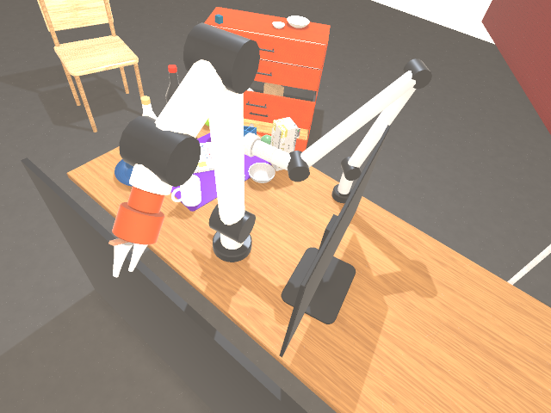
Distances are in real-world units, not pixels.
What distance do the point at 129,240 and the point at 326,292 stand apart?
2.057 feet

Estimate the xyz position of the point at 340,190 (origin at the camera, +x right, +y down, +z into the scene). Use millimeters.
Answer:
(236, -58, 1289)

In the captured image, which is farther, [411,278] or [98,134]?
[98,134]

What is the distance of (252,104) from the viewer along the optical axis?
2287 mm

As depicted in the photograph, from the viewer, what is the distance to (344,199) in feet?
4.233

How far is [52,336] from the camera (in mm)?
1598

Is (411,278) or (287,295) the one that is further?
(411,278)

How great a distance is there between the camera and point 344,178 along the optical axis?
48.94 inches

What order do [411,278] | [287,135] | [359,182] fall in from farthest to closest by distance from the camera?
[287,135]
[411,278]
[359,182]

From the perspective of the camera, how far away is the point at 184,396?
149.2cm

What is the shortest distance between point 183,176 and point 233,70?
20.3 centimetres

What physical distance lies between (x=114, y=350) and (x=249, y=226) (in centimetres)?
102.6

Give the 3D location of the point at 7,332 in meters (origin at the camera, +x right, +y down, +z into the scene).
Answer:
(-1.200, 0.564, 1.592)

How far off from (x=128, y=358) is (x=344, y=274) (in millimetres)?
1085

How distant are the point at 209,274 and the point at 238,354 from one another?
312 mm

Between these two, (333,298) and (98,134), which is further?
(98,134)

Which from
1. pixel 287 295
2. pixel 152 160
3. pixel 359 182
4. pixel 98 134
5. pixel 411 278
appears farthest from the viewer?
pixel 98 134

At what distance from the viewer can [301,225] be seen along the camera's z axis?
1.222 meters

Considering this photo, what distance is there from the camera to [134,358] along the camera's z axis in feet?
5.156

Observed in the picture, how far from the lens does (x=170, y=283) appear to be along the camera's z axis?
182.8 centimetres

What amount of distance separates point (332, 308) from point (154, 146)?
68.8 cm

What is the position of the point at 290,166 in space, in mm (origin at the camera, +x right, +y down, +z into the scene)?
(39, -104, 921)

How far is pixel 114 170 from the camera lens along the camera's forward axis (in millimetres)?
1284
